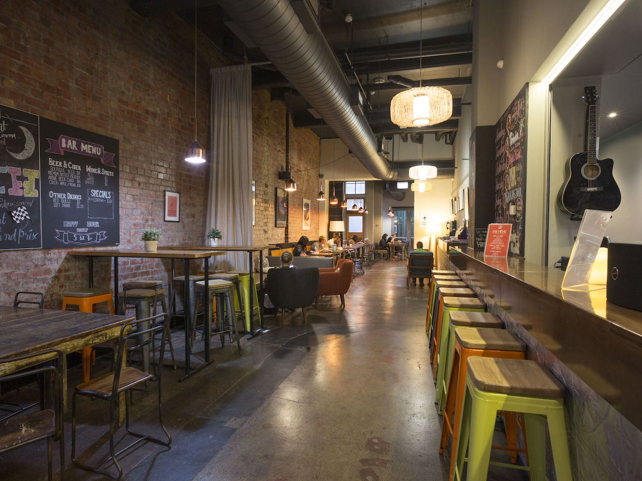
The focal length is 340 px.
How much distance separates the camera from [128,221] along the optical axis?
4.11 metres

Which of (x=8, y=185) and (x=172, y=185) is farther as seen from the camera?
(x=172, y=185)

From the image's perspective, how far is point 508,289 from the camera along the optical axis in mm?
1940

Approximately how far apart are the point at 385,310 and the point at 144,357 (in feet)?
12.5

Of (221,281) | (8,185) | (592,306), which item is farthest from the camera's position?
(221,281)

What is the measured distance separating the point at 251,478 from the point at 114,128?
3869 mm

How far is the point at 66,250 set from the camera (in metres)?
3.40

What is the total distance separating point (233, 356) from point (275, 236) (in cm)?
507

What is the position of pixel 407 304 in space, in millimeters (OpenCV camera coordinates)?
(1564, 1160, 6261)

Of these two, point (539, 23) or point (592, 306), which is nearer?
point (592, 306)

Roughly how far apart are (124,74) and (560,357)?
486 cm

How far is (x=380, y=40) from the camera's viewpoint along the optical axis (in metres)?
6.11

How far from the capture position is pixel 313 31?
3808 millimetres

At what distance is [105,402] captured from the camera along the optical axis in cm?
264

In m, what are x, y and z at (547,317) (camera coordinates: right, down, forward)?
(0.88, 0.30, 1.35)

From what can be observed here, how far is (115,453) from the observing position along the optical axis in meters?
2.00

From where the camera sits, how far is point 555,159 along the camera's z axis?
311 cm

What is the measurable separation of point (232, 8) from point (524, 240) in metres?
3.39

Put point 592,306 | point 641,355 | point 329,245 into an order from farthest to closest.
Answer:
point 329,245, point 592,306, point 641,355

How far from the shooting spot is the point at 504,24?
13.4 feet

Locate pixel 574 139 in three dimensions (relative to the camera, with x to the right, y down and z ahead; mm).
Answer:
(2239, -895, 3064)

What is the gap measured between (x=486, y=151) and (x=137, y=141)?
4.48 meters

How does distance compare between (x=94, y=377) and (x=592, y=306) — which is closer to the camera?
(x=592, y=306)
